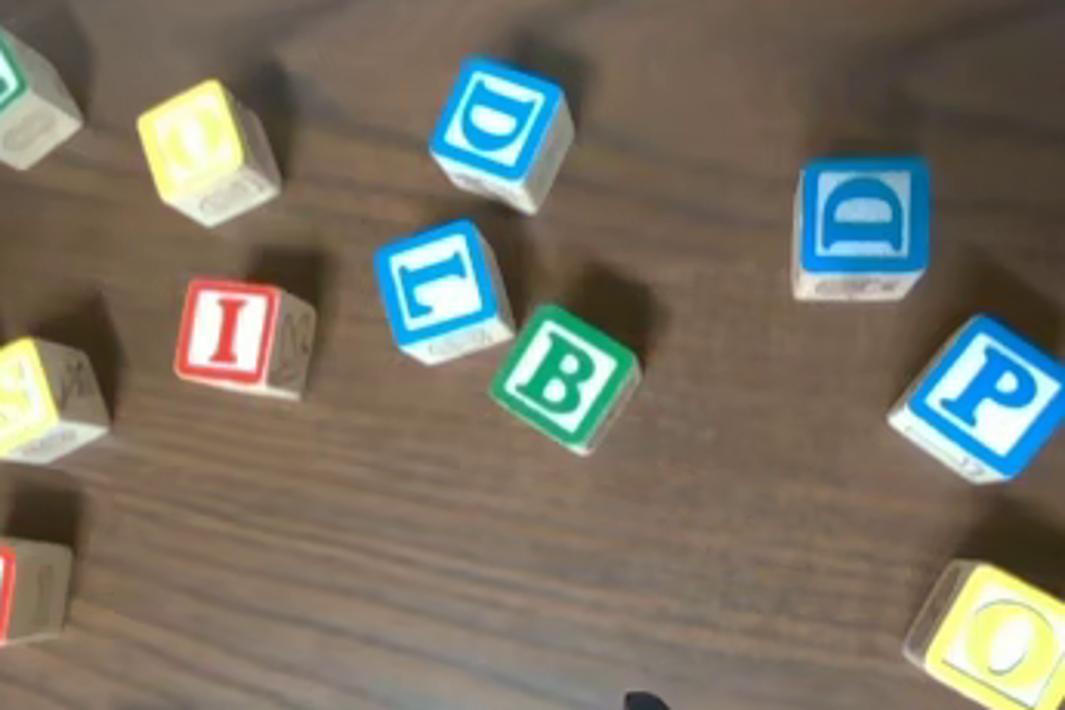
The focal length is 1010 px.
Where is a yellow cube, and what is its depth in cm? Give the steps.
Pixel: (998, 643)
Edges: (969, 699), (1030, 588)
Span in the image = sqrt((1030 - 969)**2 + (699 - 588)**2) = 127 px
Actual span ~ 3.0 cm
Distance = focal length * actual span / span in the image = 1010 * 3.0 / 127 = 23.9 cm
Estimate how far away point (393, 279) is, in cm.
28.4
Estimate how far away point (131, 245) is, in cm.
34.1
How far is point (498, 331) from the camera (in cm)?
28.9
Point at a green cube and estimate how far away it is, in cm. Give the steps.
Pixel: (566, 381)
Edges: (512, 347), (616, 409)
Span in the image = sqrt((616 - 512)**2 + (409 - 347)**2) = 121 px
Actual span ~ 3.2 cm
Distance = focal length * actual span / span in the image = 1010 * 3.2 / 121 = 26.7 cm
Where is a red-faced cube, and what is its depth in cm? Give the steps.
Pixel: (251, 322)
Edges: (184, 326), (308, 348)
Span in the image = sqrt((308 - 184)**2 + (348 - 326)**2) = 126 px
Actual span ~ 3.8 cm
Distance = focal length * actual span / span in the image = 1010 * 3.8 / 126 = 30.5 cm
